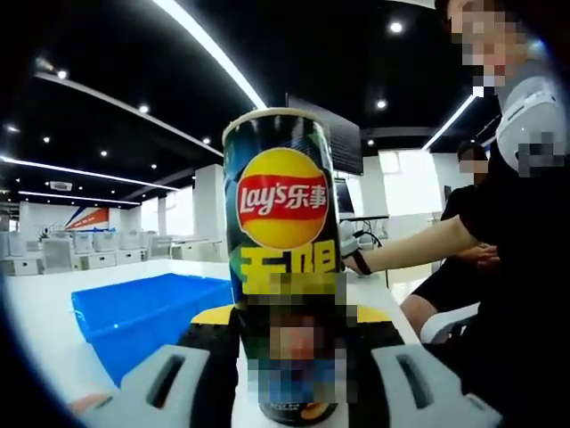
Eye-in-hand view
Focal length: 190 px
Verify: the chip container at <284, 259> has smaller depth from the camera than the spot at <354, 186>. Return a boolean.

True

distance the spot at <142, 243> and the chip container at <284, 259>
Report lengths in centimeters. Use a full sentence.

Going straight from the spot at <142, 243> to the chip container at <284, 259> covers 275.8cm.

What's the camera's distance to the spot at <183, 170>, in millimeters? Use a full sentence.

The range from the camera to the spot at <183, 170> is 4489mm.

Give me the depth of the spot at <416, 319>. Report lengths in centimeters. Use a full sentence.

The distance between the lens and the spot at <416, 319> is 44.6cm.

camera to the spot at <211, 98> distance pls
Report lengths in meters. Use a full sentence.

The distance from the camera to the spot at <211, 98> is 2.263m.

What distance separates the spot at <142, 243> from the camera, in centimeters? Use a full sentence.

From the viewpoint of this photo, the spot at <142, 243> is 193.9cm away.

